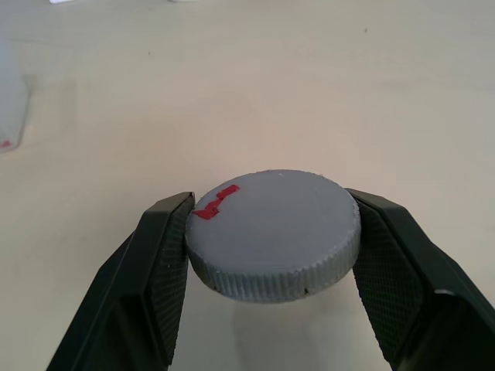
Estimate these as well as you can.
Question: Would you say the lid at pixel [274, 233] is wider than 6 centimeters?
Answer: No.

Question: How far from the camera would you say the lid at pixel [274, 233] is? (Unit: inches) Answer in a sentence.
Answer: The estimated depth of the lid at pixel [274, 233] from the camera is 3.0 inches.

